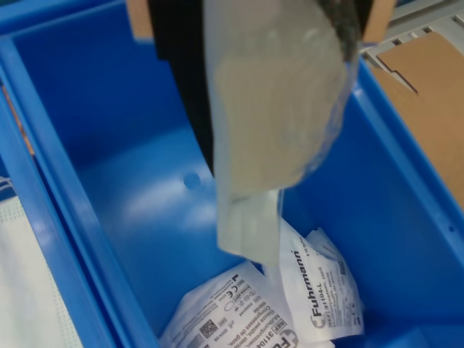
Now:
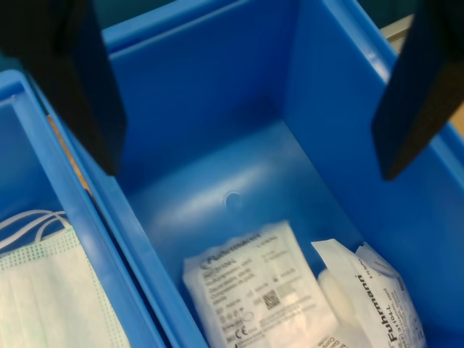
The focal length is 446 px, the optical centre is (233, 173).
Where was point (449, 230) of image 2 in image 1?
[382, 213]
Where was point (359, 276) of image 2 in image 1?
[296, 252]
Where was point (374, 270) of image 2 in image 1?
[315, 250]
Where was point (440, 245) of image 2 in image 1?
[374, 228]
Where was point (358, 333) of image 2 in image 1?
[290, 306]
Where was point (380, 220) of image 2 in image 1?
[324, 205]
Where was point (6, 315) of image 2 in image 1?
out of view
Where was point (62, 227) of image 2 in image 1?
[12, 193]
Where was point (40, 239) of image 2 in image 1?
out of view
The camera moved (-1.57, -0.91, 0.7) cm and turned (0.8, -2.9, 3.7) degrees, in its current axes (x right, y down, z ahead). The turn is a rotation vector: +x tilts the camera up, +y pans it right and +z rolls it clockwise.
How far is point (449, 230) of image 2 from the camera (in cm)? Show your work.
In image 1: (382, 213)
Lens distortion: small
Without the rotation = (382, 213) rotated by (-0.8, 2.9, -3.7) degrees = (410, 209)
Disparity in x = 410 − 449 = -39 px
Pixels from centre = 410 − 233 = 177 px
Depth = (focal length × move right − pixels from centre × move ahead) ÷ disparity = (446 × (-1.57) − 177 × 0.7) ÷ (-39) = (-700.22 − 123.9) ÷ (-39) = -824.12 ÷ (-39) = 21.1 cm
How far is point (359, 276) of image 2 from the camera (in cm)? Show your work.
In image 1: (296, 252)
Lens distortion: small
Without the rotation = (296, 252) rotated by (-0.8, 2.9, -3.7) degrees = (325, 254)
Disparity in x = 325 − 359 = -34 px
Pixels from centre = 325 − 233 = 92 px
Depth = (focal length × move right − pixels from centre × move ahead) ÷ disparity = (446 × (-1.57) − 92 × 0.7) ÷ (-34) = (-700.22 − 64.4) ÷ (-34) = -764.62 ÷ (-34) = 22.5 cm
